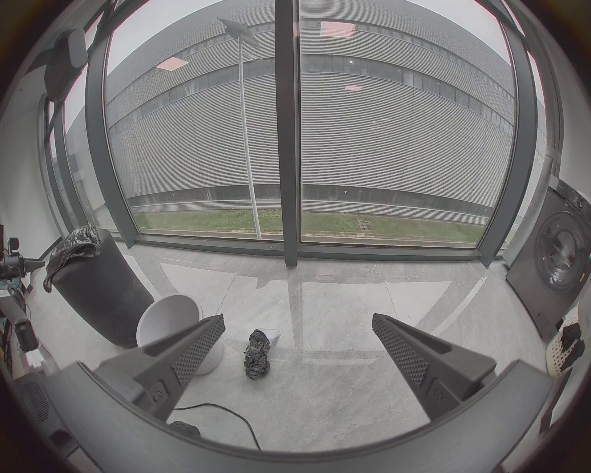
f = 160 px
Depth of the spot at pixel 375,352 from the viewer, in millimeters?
I'd estimate 475 millimeters.
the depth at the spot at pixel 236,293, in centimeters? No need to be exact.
Roughly 73 centimeters.
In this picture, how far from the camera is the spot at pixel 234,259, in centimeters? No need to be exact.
94 centimeters, roughly.
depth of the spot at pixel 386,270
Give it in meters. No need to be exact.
The depth is 0.81 meters.
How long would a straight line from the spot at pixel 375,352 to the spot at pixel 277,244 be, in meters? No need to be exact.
Close to 0.76 meters.
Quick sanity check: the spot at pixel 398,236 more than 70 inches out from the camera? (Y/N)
N
